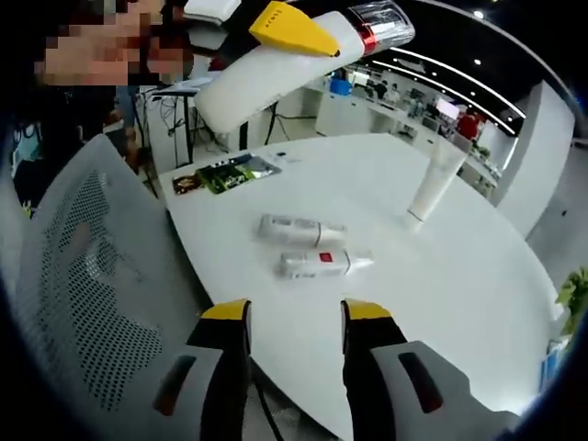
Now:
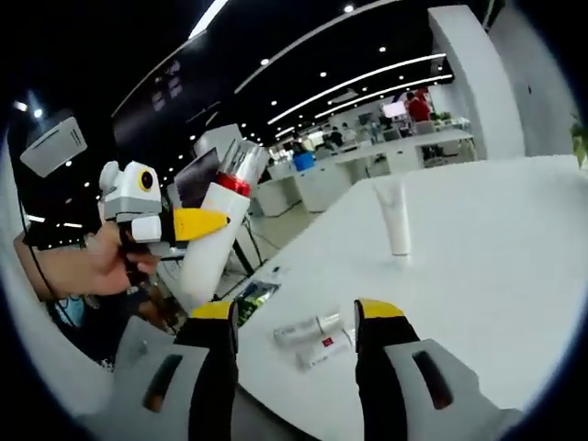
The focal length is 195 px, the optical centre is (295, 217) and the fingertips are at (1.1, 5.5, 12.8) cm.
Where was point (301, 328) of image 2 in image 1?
[297, 226]
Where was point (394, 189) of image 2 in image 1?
[451, 159]
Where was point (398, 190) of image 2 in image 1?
[455, 162]
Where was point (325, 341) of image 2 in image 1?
[322, 254]
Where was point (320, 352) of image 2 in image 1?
[310, 265]
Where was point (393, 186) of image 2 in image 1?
[451, 156]
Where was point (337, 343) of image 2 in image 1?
[335, 263]
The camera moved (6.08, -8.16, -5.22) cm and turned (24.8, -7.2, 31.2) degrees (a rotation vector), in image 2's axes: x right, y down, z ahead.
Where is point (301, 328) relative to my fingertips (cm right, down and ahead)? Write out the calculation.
In image 1: (297, 226)
Lens distortion: noticeable, but triangulation still works here
With the camera's turn undone = (297, 226) rotated by (-24.8, 7.2, -31.2) degrees = (352, 304)
Parallax in x = 352 - 301 = 51 px
Pixels from centre = 352 - 295 = 57 px
Depth = (focal length · move right - pixels from centre · move ahead) / parallax = (195 · 6.08 - 57 · (-5.22)) / 51 = (1185.6 - (-297.54)) / 51 = 1483.14 / 51 = 29.1 cm
Right of the camera ≈ 1.0 cm
Down from the camera ≈ 18.7 cm
From the fingertips = (right, down, depth) - fingertips = (1.0, 18.7, 29.1) - (1.1, 5.5, 12.8) = (-0.1, 13.2, 16.3) cm
Between the fingers? no
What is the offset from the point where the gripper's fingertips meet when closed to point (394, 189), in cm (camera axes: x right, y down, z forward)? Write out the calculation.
In image 1: (451, 159)
Lens distortion: too large to triangulate
Estimated depth ≈ 30.9 cm
Right of the camera ≈ 17.3 cm
Down from the camera ≈ -4.9 cm
From the fingertips = (right, down, depth) - fingertips = (17.3, -4.9, 30.9) - (1.1, 5.5, 12.8) = (16.2, -10.4, 18.1) cm
Between the fingers? no
